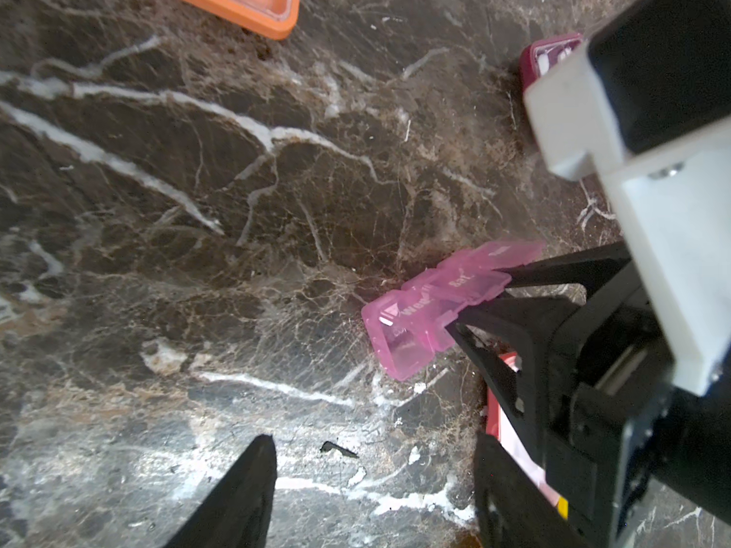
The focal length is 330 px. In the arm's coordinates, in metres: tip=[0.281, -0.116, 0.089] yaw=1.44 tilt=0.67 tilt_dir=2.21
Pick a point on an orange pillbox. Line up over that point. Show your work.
Orange pillbox: at (259, 4)
Spot straight below the gripper: (294, 374)
Gap right in the picture: about -0.019 m
Gap up in the picture: about 0.153 m
Picture right, in the arm's axes = (cos(yaw), sin(yaw)) = (cos(1.44), sin(1.44)) = (0.130, 0.991)
Picture up, in the arm's axes = (-sin(yaw), cos(yaw)) = (-0.991, 0.130)
Move = gap right * picture right + gap up * picture up = -0.019 * (0.130, 0.991) + 0.153 * (-0.991, 0.130) = (-0.154, 0.001) m
Target = tip + move = (0.281, -0.116) + (-0.154, 0.001) = (0.127, -0.115) m
Distance to move = sqrt((-0.154)^2 + 0.001^2) = 0.154 m
Lined up before moving (within 0.02 m)? 0.154 >= 0.02, so no
